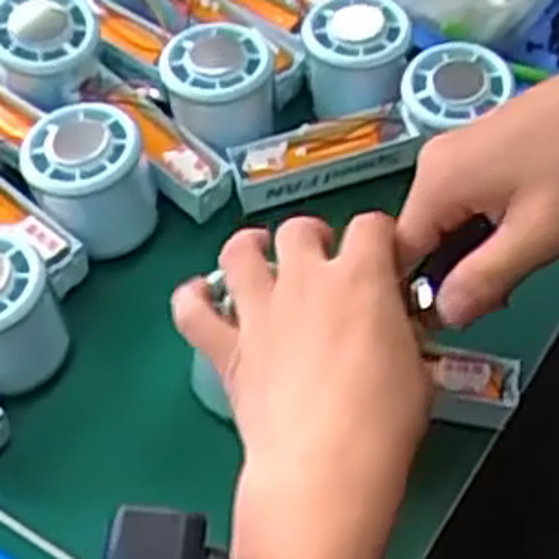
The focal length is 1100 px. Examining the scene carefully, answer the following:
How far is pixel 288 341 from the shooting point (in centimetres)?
42.5

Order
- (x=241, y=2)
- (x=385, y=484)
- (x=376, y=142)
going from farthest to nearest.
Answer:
1. (x=241, y=2)
2. (x=376, y=142)
3. (x=385, y=484)

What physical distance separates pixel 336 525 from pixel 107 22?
14.28 inches

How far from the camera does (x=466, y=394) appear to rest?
0.50m

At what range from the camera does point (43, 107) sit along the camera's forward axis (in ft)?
1.95

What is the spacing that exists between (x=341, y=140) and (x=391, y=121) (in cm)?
2.8

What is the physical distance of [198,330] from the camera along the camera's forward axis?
1.499ft

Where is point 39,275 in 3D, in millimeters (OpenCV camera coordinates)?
(-107, -2, 502)

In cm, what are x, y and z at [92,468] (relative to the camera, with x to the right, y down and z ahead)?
(-8.8, 8.9, 52.7)

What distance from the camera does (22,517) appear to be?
1.665 ft

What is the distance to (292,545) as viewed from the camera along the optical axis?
0.36 meters

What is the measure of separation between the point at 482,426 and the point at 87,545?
0.19m

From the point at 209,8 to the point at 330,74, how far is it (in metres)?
0.07

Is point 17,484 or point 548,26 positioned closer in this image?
point 17,484

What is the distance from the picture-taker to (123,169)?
52.8 cm

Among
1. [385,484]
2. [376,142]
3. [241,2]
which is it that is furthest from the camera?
[241,2]

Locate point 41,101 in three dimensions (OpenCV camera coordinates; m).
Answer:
(-0.124, -0.093, 0.590)

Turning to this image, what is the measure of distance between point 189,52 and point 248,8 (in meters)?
0.07

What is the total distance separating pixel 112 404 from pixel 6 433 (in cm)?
5.7

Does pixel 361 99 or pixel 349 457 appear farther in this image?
pixel 361 99

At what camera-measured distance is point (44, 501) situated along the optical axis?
514mm

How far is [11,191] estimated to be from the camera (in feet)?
1.82
